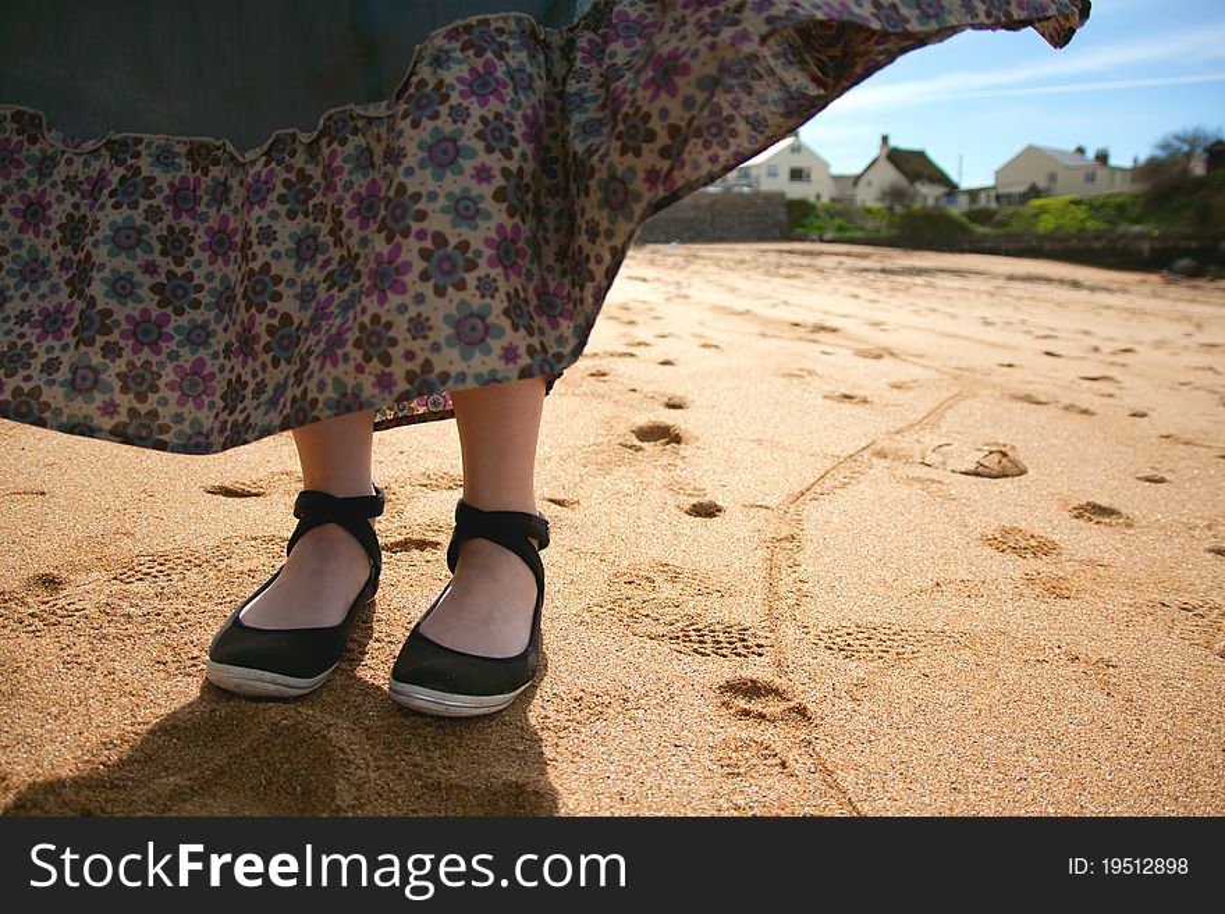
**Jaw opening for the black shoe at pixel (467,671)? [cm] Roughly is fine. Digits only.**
8

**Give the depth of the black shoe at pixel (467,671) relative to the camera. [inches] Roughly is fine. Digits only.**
33

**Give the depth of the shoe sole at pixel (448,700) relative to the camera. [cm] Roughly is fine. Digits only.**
82

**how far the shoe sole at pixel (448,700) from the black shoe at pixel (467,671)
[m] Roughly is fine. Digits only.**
0.02

